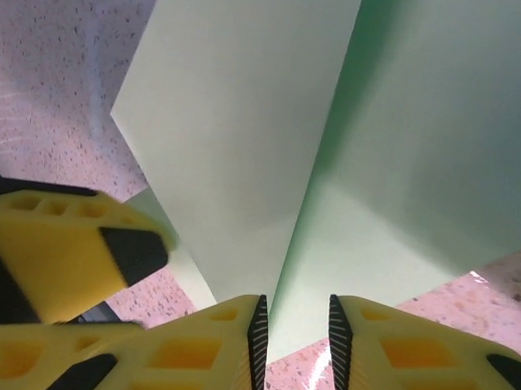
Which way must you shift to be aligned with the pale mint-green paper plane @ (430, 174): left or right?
right

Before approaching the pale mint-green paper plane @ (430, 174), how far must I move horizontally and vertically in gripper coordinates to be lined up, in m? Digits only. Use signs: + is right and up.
(0.035, 0.025)

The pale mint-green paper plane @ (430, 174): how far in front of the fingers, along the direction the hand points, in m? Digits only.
0.024

